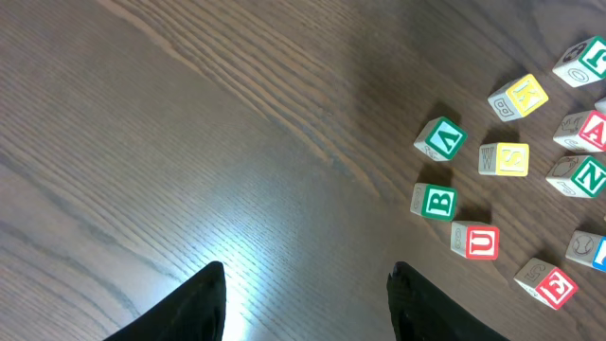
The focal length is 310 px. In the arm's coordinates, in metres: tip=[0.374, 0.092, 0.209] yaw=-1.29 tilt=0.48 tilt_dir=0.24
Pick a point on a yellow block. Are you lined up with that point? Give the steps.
Yellow block: at (526, 95)
Spot straight below the gripper: (299, 208)
Gap right in the picture: about 0.209 m
Gap up in the picture: about 0.110 m
Picture right, in the arm's axes = (cos(yaw), sin(yaw)) = (cos(-1.29), sin(-1.29)) = (0.277, -0.961)
Picture up, in the arm's axes = (-sin(yaw), cos(yaw)) = (0.961, 0.277)
Move = gap right * picture right + gap up * picture up = 0.209 * (0.277, -0.961) + 0.110 * (0.961, 0.277) = (0.164, -0.170) m
Target = tip + move = (0.374, 0.092) + (0.164, -0.170) = (0.538, -0.078) m
Distance to move = sqrt(0.164^2 + (-0.170)^2) = 0.236 m
Lined up (within 0.02 m)? 0.236 >= 0.02, so no
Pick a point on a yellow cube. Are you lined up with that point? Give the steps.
Yellow cube: at (504, 156)
Spot straight below the gripper: (299, 208)
Gap right in the picture: about 0.188 m
Gap up in the picture: about 0.052 m
Picture right, in the arm's axes = (cos(yaw), sin(yaw)) = (cos(-1.29), sin(-1.29)) = (0.277, -0.961)
Picture up, in the arm's axes = (-sin(yaw), cos(yaw)) = (0.961, 0.277)
Move = gap right * picture right + gap up * picture up = 0.188 * (0.277, -0.961) + 0.052 * (0.961, 0.277) = (0.102, -0.166) m
Target = tip + move = (0.374, 0.092) + (0.102, -0.166) = (0.476, -0.074) m
Distance to move = sqrt(0.102^2 + (-0.166)^2) = 0.195 m
Lined up (within 0.02 m)? 0.195 >= 0.02, so no
